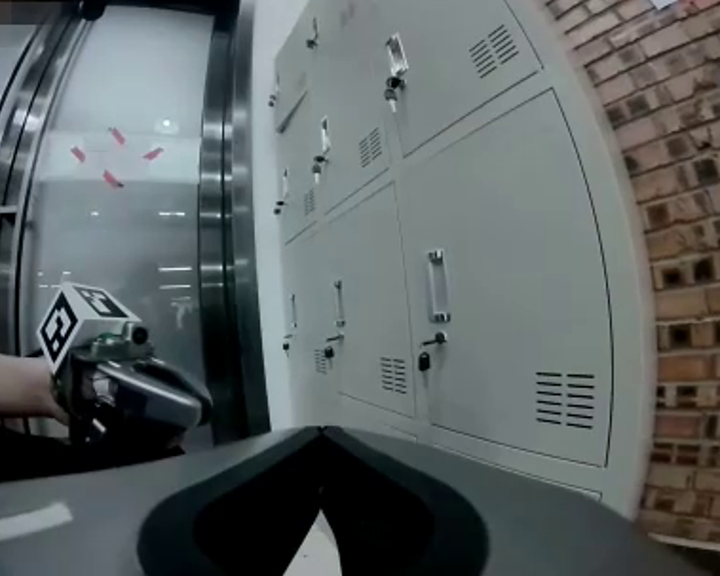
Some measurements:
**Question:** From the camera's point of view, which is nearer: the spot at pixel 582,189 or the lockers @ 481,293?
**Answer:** the spot at pixel 582,189

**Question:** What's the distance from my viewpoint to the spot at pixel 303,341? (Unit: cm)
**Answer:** ~83.2 cm

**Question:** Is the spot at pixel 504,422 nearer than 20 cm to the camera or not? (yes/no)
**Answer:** no

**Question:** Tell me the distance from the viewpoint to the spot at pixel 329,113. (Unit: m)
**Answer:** ~0.689 m

